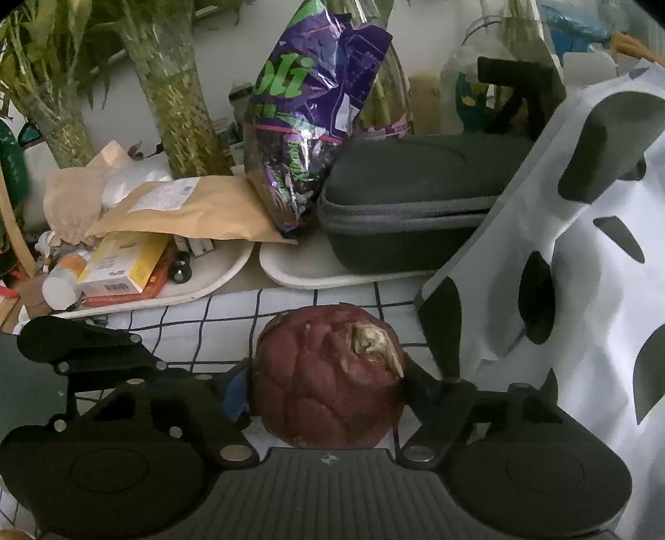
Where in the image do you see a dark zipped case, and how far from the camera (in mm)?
[416, 195], 179 mm

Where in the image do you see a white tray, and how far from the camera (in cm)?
[316, 274], 24.1 cm

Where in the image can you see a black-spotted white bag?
(582, 270)

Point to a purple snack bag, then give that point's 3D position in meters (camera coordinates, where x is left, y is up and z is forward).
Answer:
[308, 125], at (0.017, 0.136, 0.232)

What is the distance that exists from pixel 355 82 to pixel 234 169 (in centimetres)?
21.7

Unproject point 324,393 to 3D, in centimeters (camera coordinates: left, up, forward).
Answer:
(0.1, -3.8, 11.1)

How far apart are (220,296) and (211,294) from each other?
1.1cm

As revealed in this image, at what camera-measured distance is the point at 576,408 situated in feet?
0.28

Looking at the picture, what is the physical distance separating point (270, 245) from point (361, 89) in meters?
0.17

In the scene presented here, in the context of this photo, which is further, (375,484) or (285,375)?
(285,375)

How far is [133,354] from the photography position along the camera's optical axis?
0.528 ft

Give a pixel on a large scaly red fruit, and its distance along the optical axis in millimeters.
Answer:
(328, 378), 114 millimeters

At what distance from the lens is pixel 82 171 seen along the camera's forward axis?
31.1cm

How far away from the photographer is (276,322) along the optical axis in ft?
0.43

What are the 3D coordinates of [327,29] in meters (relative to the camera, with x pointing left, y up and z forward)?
(0.001, 0.214, 0.191)

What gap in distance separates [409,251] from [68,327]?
8.91 inches

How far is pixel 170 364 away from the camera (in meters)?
0.22

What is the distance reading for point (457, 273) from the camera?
0.577ft

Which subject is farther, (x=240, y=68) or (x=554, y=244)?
(x=240, y=68)

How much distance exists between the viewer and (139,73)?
24.9 cm

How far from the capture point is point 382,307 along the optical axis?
21.8 centimetres

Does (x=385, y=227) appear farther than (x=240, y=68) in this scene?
No
